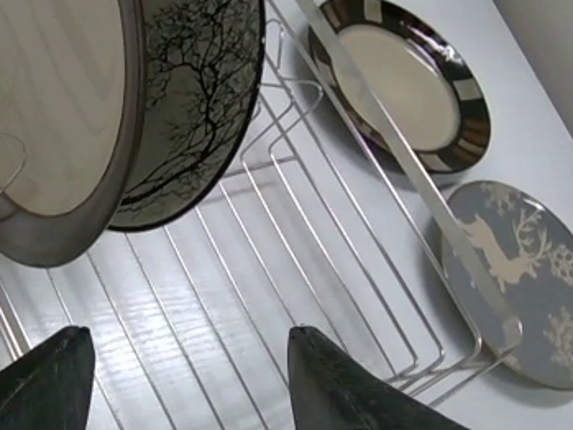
Please report the distance between the lens and the point at (376,232).
Around 22.8 inches.
The point at (10,10) is how far from the camera?
Around 13.1 inches.
i need the depth for the point at (316,192)
The depth is 22.2 inches.
Of the point at (329,292) and the point at (84,283), which sits deeper in the scene?
Probably the point at (329,292).
Under 10 inches from the camera, the point at (462,99)? Return a boolean.
false
How much distance separates the camera from the point at (389,2)?
Around 31.1 inches.
Distance from the point at (316,192) to the point at (329,292)?
Straight line: 3.8 inches.
